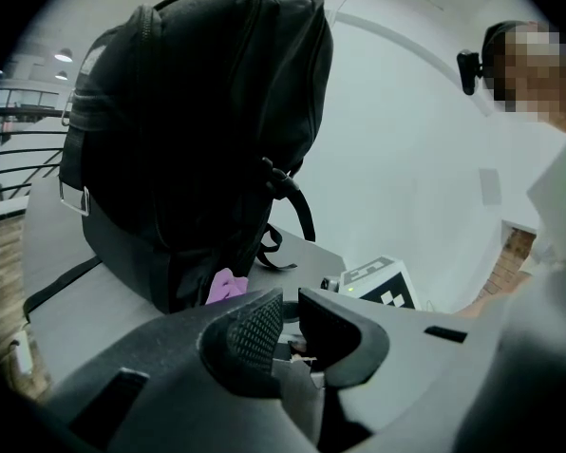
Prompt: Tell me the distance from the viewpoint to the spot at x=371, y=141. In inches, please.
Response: The distance between the lens and the spot at x=371, y=141 is 20.9 inches.

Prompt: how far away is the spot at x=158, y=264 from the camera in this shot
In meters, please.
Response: From the viewpoint of this photo, the spot at x=158, y=264 is 0.133 meters away.

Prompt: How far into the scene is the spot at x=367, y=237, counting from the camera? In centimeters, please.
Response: The distance from the camera to the spot at x=367, y=237 is 63.6 centimeters.

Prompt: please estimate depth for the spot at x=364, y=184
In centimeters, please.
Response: The camera is separated from the spot at x=364, y=184 by 58.7 centimeters.

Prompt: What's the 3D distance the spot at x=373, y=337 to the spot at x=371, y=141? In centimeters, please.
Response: The spot at x=371, y=141 lies at a distance from the spot at x=373, y=337 of about 75.3 centimeters.

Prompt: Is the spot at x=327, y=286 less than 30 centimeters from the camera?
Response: yes

